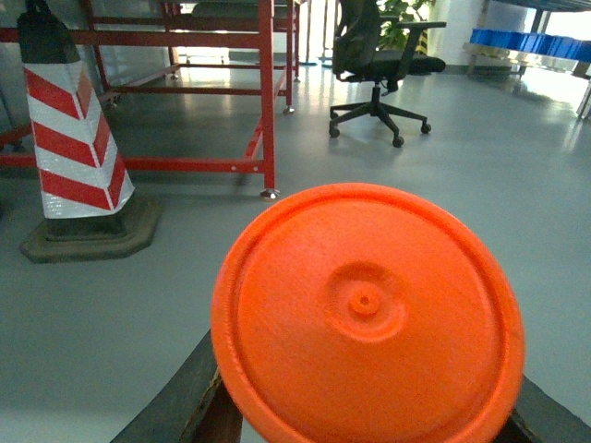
Operator: How much distance separates the camera from the spot at (61, 161) (millimetres)? Digits only.
Robot: 1030
Operator: depth check: the spot at (437, 221) beyond the spot at (349, 34)?
Robot: No.
Operator: Find which of the spot at (60, 31) and the spot at (226, 300) lies farther from the camera.
Robot: spot at (60, 31)
Operator: What distance is the round orange plastic disc at (368, 309) from the camera at (millimetres)? Digits only.
Robot: 63
Operator: Distance from the round orange plastic disc at (368, 309) to the spot at (61, 161) (millimetres)? Digits only.
Robot: 1197
Operator: Depth reading at the spot at (63, 44) (millimetres)? Digits only.
Robot: 942
